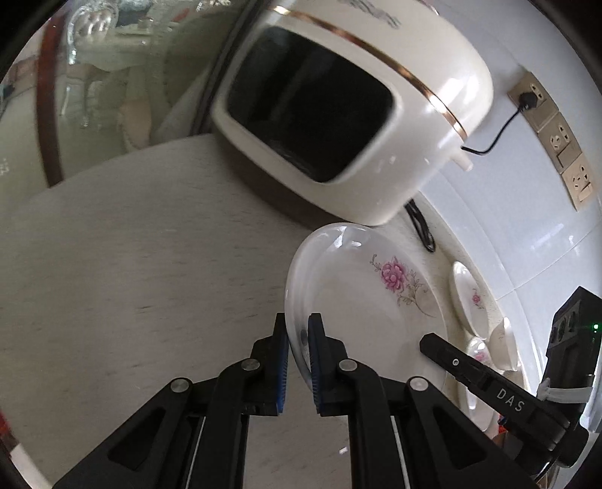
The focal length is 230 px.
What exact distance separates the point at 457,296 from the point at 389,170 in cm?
26.1

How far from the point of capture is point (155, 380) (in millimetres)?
96

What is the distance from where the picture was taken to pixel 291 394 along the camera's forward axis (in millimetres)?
133

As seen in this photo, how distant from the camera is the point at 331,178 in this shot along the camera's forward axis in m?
0.146

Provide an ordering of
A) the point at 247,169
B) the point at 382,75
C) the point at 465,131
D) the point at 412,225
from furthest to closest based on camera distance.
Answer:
the point at 412,225
the point at 247,169
the point at 465,131
the point at 382,75

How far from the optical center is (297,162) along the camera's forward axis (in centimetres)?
14.9

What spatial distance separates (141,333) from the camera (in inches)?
4.17

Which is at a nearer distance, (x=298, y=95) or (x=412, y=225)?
(x=298, y=95)

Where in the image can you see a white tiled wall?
(508,211)

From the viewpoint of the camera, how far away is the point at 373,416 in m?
0.052

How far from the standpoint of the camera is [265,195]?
0.698ft

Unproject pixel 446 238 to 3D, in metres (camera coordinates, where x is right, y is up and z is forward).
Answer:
(0.281, 0.039, 0.379)

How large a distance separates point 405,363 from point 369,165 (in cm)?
14.5

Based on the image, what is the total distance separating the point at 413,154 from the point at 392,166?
0.017 metres

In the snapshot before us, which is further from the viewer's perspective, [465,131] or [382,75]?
[465,131]

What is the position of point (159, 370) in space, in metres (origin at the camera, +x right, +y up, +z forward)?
(-0.076, -0.061, 0.101)

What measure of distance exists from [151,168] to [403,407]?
0.232m

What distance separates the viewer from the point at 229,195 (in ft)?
0.634
